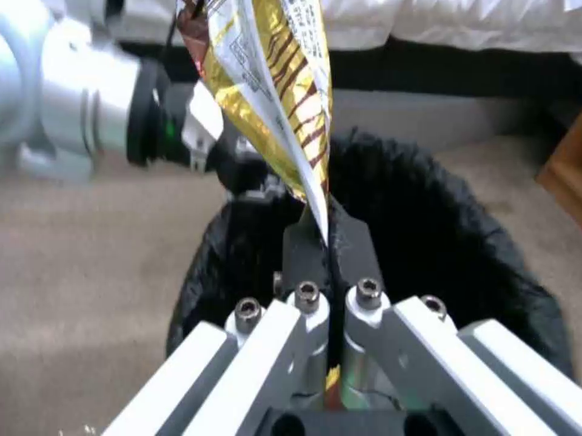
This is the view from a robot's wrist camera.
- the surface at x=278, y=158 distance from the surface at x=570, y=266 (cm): 105.7
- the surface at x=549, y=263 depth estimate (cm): 81.3
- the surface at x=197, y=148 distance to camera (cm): 25.4
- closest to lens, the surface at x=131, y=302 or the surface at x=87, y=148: surface at x=87, y=148
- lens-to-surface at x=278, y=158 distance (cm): 12.1
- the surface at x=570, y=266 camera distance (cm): 81.8
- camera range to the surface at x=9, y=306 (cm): 54.8
